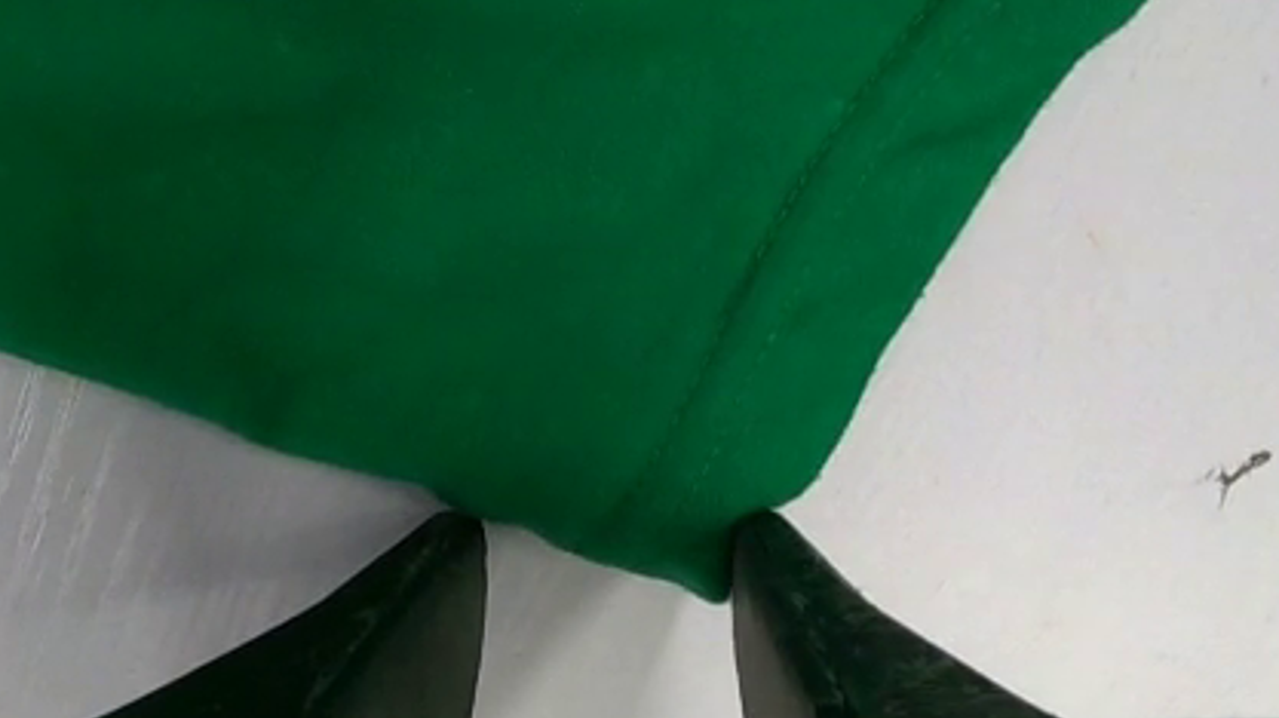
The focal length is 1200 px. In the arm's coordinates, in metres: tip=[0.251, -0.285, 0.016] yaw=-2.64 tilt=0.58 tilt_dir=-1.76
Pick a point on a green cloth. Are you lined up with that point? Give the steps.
Green cloth: at (464, 65)
Where the gripper would land: (590, 514)
Offset right in the image ≈ -0.012 m
Offset up in the image ≈ 0.057 m
Image right, in the arm's axes = (cos(yaw), sin(yaw)) = (cos(-2.64), sin(-2.64)) = (-0.877, -0.481)
Image up, in the arm's axes = (-sin(yaw), cos(yaw)) = (0.481, -0.877)
Move = offset right × image right + offset up × image up = -0.012 × (-0.877, -0.481) + 0.057 × (0.481, -0.877) = (0.038, -0.044) m
Target = tip + move = (0.251, -0.285) + (0.038, -0.044) = (0.289, -0.329) m
Length of the move = √(0.038² + (-0.044)²) = 0.058 m
Lined up (within 0.02 m)? 0.058 ≥ 0.02, so no
